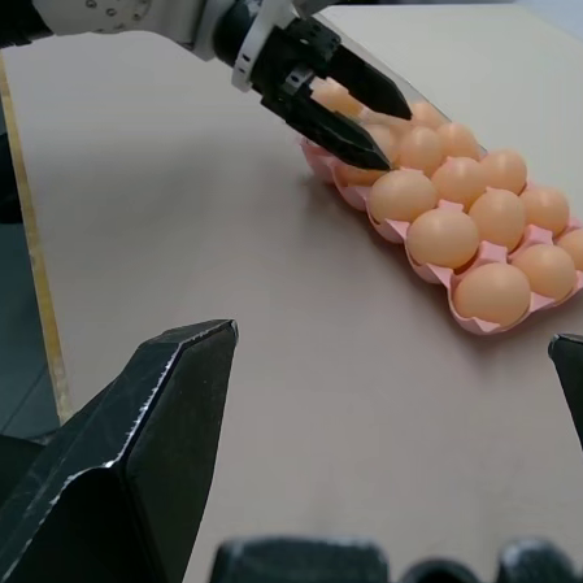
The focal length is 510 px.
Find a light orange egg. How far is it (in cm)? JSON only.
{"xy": [496, 210], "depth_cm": 33.3}
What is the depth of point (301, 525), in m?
0.215
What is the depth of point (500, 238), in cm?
33.0
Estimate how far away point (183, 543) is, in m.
0.071
